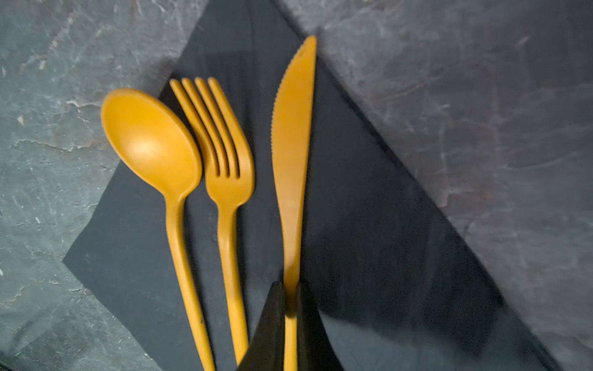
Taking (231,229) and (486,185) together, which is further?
(231,229)

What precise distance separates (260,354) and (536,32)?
0.366ft

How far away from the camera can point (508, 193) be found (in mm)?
67

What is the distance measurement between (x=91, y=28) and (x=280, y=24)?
8.9cm

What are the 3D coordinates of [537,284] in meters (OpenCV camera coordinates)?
(0.085, 0.035, 0.072)

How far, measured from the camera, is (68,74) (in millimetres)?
102

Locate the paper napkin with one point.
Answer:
(369,224)

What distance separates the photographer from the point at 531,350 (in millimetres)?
77

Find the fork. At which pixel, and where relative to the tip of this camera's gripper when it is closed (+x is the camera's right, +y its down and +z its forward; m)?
(224, 180), offset (-0.027, -0.050, -0.008)

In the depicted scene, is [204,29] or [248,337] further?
[248,337]

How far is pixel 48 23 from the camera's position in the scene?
0.319 ft

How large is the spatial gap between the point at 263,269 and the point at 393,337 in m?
0.06

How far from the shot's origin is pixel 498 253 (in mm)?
72

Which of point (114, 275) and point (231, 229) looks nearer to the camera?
point (231, 229)

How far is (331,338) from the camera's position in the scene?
100mm

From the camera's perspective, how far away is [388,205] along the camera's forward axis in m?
0.08

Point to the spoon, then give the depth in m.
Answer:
(150, 144), 0.084 m

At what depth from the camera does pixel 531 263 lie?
2.77 inches

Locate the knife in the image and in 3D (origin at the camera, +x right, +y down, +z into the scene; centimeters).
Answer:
[292, 144], at (0.1, -1.1, 7.6)

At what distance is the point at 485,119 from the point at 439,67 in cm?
2.0

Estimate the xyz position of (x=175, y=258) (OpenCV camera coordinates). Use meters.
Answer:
(-0.057, 0.037, 0.103)
